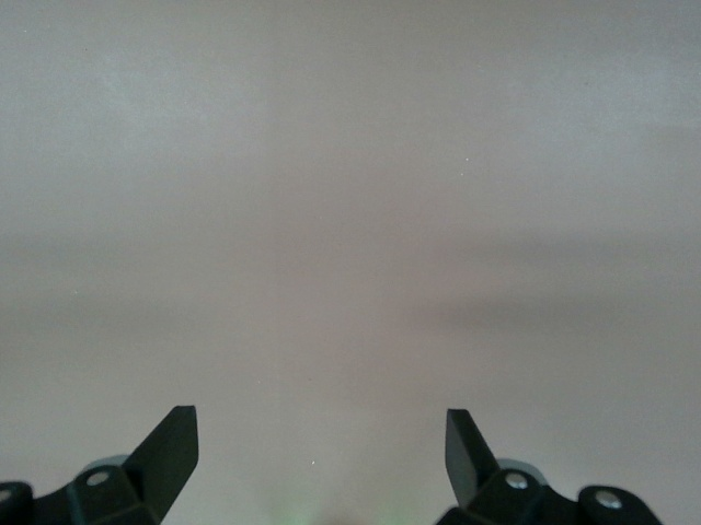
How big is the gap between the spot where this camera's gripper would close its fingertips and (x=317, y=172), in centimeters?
41.5

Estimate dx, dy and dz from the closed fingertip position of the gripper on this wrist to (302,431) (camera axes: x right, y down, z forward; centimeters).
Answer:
(-6.4, 19.1, 46.8)

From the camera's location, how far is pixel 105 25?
1.636 ft

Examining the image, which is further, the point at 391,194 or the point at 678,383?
the point at 678,383

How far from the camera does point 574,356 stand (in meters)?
0.598

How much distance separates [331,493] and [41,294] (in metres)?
0.515

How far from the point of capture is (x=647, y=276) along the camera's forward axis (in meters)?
0.568

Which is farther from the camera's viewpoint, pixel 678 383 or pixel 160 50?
pixel 678 383

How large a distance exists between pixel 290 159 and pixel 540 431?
532mm

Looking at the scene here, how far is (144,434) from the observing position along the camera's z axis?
0.635 metres

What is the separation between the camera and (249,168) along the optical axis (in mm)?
537

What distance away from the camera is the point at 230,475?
65.2 cm

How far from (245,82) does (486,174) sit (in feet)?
1.049

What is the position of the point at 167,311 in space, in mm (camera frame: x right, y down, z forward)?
(-258, 65, 586)

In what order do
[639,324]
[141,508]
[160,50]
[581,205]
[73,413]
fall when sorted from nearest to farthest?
[141,508]
[160,50]
[581,205]
[639,324]
[73,413]

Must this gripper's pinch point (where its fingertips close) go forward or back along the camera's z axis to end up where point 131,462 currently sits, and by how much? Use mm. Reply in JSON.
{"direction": "back", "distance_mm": 50}

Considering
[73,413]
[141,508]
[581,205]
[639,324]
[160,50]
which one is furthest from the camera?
[73,413]

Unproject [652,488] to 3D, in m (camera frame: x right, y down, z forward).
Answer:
(0.460, 0.345, 0.646)

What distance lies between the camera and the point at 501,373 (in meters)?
0.606

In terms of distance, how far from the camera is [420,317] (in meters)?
0.586

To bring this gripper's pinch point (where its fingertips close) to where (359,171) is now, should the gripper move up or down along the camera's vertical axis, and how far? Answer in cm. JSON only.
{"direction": "up", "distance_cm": 17.8}

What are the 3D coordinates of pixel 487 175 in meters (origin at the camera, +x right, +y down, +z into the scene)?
(0.171, -0.113, 0.538)

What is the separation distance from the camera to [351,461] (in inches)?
25.33

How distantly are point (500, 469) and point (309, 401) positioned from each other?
0.537m

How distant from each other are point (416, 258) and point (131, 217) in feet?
1.244
